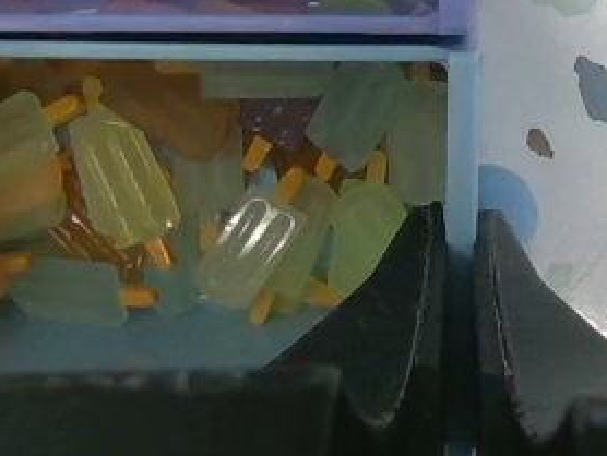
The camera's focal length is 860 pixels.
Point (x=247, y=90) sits 18.3 centimeters from the camera.
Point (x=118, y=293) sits 20.1 centimeters from the camera.
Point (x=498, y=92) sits 18.8 centimeters from the camera.
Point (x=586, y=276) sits 19.8 centimeters from the camera.
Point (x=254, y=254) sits 19.2 centimeters from the camera.
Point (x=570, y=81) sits 18.4 centimeters from the camera.
